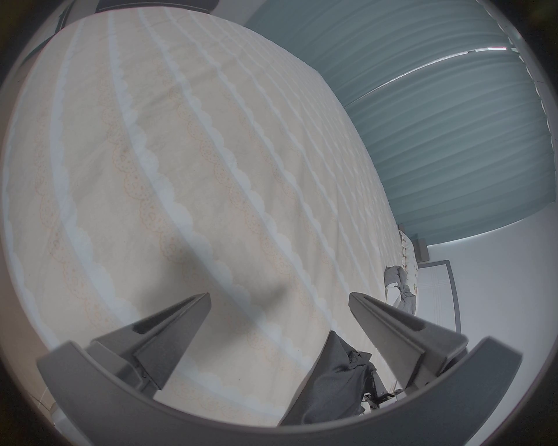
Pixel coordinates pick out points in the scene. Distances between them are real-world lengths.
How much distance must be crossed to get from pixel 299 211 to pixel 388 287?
476 millimetres

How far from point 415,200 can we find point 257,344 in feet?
5.848

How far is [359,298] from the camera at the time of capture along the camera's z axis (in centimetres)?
7.8

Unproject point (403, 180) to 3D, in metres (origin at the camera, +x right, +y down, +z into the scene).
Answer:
(1.200, -0.413, 1.156)

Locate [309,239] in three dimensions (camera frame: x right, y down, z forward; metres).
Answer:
(0.045, 0.023, 0.212)

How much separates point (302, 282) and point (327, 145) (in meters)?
0.344

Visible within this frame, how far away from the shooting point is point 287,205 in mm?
197

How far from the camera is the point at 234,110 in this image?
0.172 meters

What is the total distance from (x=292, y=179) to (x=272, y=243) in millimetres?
105

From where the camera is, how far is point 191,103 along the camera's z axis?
13.0 centimetres

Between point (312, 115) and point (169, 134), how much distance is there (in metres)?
0.376

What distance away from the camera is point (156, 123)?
102 mm

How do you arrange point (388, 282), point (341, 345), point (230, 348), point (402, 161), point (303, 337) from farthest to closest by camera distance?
point (402, 161), point (388, 282), point (341, 345), point (303, 337), point (230, 348)

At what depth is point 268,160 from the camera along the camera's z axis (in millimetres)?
193

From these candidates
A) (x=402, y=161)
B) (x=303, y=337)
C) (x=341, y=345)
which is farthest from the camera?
(x=402, y=161)

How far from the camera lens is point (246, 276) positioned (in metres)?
0.136

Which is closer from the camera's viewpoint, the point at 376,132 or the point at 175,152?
the point at 175,152

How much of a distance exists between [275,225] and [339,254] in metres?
0.156

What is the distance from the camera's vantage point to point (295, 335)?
0.156m

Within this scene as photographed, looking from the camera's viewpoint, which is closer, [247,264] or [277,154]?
[247,264]

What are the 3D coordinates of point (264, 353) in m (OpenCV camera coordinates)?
(-0.014, 0.133, 0.124)

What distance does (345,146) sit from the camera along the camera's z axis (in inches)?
19.41
